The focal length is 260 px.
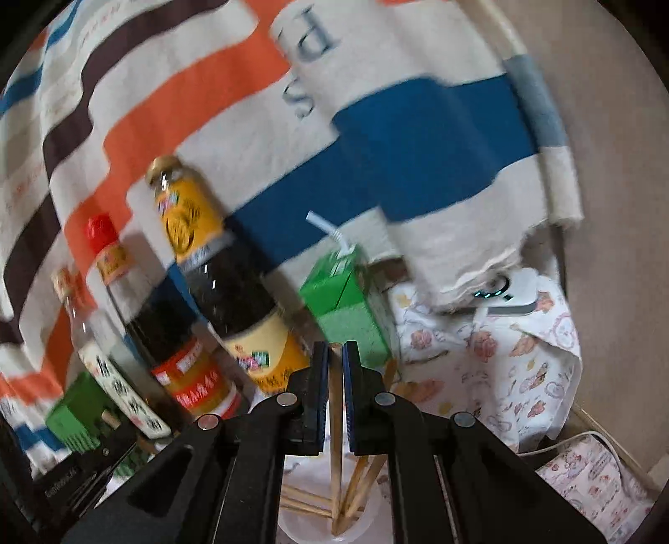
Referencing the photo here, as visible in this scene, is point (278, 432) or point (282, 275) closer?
point (278, 432)

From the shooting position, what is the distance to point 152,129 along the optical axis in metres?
0.145

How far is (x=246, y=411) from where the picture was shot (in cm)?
24.5

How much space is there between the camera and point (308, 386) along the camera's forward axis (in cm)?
8.6

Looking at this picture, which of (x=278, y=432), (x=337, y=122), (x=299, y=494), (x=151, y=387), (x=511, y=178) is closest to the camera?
(x=278, y=432)

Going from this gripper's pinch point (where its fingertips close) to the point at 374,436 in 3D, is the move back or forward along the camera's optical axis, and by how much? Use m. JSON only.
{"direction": "back", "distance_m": 0.062}

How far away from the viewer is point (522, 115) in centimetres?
11.6

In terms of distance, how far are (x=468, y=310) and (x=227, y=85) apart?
0.955ft

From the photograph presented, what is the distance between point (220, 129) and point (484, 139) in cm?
19.4

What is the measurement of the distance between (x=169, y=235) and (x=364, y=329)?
0.158 m

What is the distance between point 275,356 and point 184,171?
159 millimetres

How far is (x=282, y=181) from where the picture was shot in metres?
0.195

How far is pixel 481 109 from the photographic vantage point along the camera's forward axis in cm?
12.0

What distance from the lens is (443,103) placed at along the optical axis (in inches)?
3.78

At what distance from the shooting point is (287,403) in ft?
0.247

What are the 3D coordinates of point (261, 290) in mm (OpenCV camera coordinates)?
(-55, 6, 185)

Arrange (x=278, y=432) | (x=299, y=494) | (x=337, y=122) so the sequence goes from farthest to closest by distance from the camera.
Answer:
(x=299, y=494) > (x=337, y=122) > (x=278, y=432)

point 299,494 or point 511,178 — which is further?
point 299,494

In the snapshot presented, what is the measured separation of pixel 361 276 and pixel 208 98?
0.639 ft

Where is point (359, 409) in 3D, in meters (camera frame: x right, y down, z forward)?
(0.008, 0.042, 0.076)

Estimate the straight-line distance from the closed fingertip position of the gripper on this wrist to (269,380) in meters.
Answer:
0.090

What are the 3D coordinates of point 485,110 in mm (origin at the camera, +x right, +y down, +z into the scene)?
(100, -113, 120)

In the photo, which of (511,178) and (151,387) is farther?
(151,387)

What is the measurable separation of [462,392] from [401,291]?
0.134 m

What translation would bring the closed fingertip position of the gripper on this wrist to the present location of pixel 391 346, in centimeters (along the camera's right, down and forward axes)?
(4.4, 1.5, 6.9)

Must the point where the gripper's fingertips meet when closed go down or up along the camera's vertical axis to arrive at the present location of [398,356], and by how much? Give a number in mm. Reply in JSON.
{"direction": "down", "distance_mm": 28}

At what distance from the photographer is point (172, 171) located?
0.148m
